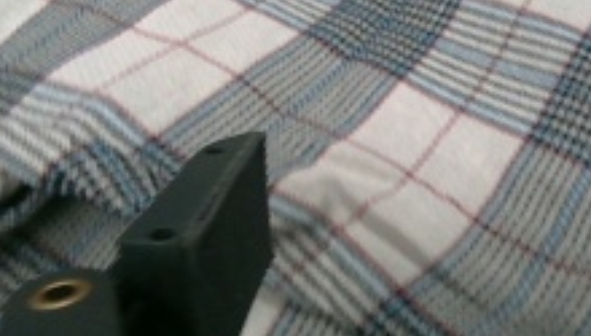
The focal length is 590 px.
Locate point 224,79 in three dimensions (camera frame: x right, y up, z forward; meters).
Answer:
(-0.021, 0.027, 0.180)

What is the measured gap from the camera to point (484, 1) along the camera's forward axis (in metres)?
0.176

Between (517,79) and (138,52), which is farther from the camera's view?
(138,52)

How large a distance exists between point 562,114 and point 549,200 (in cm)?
2.8

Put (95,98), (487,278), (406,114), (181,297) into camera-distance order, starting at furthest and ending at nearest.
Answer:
(95,98)
(406,114)
(487,278)
(181,297)

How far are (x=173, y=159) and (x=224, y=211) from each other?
0.087m

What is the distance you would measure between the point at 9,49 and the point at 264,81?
0.287 ft

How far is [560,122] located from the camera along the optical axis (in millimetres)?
146

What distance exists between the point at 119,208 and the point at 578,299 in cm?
11.4

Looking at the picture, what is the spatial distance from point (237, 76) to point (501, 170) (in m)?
0.083

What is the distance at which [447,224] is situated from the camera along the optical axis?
0.137m

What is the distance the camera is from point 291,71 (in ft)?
0.580

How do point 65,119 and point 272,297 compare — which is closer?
point 272,297

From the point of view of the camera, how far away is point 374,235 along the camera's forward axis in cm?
13.9

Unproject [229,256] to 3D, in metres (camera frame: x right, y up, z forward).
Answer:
(-0.008, -0.012, 0.082)

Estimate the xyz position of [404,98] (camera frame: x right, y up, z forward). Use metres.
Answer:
(0.031, 0.020, 0.160)

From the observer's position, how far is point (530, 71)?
15.8 centimetres

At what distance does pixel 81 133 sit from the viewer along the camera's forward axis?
17.7 cm

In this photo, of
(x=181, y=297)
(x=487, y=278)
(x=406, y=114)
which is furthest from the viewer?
(x=406, y=114)

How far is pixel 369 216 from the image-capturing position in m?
0.142

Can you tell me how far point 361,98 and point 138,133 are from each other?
64mm

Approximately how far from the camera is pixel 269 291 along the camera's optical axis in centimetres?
13.7

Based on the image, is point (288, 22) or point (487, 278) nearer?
point (487, 278)
